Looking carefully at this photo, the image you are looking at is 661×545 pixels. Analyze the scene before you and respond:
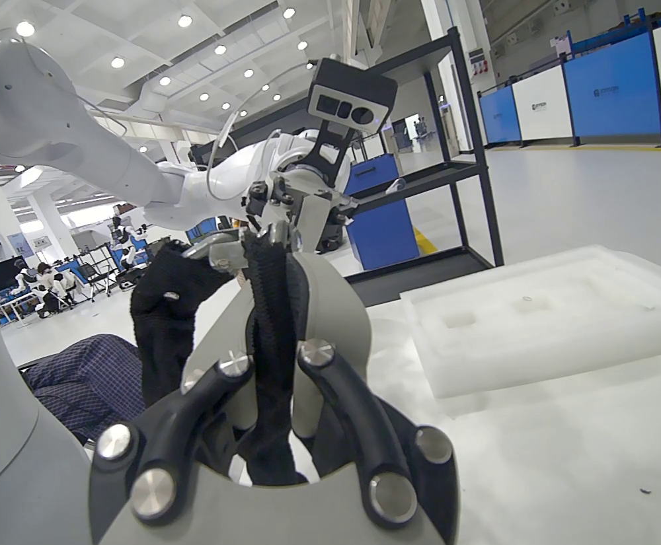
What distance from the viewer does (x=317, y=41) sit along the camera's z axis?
6599mm

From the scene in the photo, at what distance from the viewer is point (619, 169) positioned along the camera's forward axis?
2912 millimetres

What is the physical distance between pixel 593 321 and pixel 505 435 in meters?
0.166

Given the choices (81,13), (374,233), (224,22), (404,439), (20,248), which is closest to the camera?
(404,439)

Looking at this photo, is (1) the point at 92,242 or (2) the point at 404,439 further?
(1) the point at 92,242

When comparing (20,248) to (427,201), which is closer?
(427,201)

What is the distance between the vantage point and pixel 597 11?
171.23 inches

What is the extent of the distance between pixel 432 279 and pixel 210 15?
6.158m

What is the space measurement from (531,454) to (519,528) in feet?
0.230

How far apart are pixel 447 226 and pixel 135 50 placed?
5.735 metres

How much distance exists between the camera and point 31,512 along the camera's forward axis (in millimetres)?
216

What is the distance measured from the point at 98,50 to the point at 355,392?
674.4 cm

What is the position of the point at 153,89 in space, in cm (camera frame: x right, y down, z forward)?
(-359.8, -374.4, 595.7)

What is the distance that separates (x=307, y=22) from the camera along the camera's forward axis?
244.87 inches

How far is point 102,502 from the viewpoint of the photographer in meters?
0.054

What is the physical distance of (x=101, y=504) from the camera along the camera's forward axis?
54mm

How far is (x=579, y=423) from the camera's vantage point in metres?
0.307

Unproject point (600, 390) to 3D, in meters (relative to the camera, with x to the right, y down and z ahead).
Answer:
(0.268, 0.117, 0.332)

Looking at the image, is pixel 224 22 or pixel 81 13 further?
pixel 224 22

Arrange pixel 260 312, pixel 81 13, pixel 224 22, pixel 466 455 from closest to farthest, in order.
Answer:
pixel 260 312 → pixel 466 455 → pixel 81 13 → pixel 224 22

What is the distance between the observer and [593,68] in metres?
3.292

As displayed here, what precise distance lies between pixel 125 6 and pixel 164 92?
218.3 centimetres

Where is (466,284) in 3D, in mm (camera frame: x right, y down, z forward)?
(207, 20, 521)
